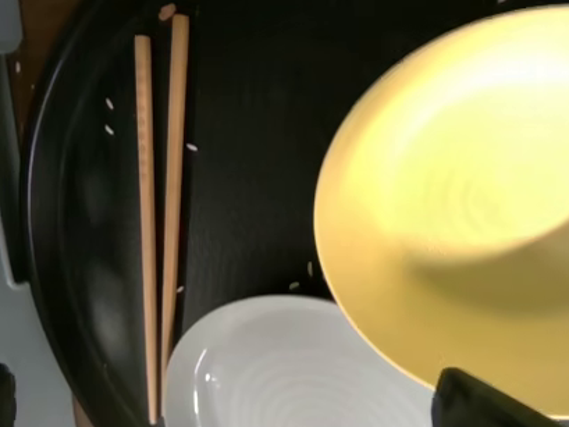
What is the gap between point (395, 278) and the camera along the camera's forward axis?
0.620 feet

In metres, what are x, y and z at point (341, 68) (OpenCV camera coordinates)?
(0.023, -0.060, 0.193)

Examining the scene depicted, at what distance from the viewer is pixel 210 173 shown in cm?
23.0

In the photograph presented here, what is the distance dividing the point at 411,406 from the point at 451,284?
6.6 centimetres

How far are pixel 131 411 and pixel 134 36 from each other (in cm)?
24.5

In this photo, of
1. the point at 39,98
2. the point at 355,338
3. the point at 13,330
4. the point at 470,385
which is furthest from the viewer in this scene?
the point at 13,330

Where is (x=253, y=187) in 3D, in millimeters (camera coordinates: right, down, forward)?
(-16, -13, 222)

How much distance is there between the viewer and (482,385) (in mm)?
86

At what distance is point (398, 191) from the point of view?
0.189 m

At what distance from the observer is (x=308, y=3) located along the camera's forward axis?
191 mm

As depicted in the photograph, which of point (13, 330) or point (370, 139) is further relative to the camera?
point (13, 330)

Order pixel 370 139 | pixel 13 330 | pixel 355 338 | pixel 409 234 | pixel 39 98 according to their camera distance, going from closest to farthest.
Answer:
1. pixel 370 139
2. pixel 409 234
3. pixel 355 338
4. pixel 39 98
5. pixel 13 330

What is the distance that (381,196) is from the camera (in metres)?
0.187

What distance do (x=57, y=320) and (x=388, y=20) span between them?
0.270 meters

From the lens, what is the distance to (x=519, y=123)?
0.171 meters

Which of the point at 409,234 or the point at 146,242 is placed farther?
the point at 146,242

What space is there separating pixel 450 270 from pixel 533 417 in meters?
0.121

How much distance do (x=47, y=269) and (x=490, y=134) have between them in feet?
0.876

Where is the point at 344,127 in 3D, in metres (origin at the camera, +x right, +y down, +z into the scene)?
(0.019, -0.028, 0.150)

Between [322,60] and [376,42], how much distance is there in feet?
0.074

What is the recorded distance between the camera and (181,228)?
0.246m

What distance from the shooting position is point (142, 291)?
27.0 centimetres

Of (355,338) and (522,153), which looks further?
(355,338)
